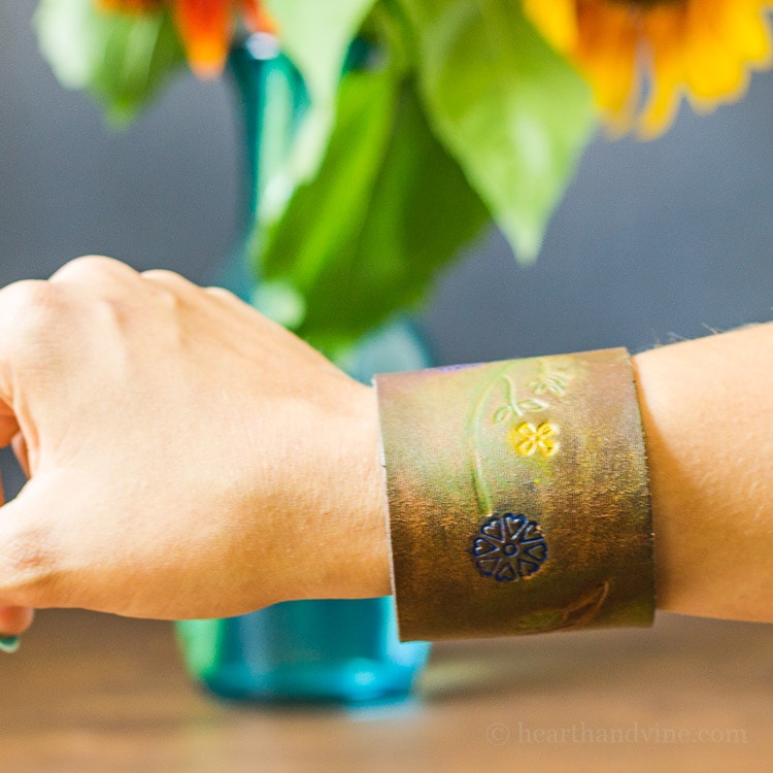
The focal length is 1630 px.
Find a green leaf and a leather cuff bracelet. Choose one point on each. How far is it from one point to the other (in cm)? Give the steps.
Green leaf: at (371, 216), depth ≈ 53.9 cm
Leather cuff bracelet: at (517, 496), depth ≈ 40.9 cm
Gap across the image ≈ 9.2 cm
Depth gap = 53.9 - 40.9 = 13.0 cm
Distance = √(gap across the image² + depth gap²) = √(9.2² + 13.0²) = 15.9 cm
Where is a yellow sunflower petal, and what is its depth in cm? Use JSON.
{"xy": [663, 69], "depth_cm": 53.0}
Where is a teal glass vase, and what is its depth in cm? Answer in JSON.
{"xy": [300, 628], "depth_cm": 55.3}
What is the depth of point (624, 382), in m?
0.420
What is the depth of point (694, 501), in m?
0.415
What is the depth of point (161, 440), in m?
0.427
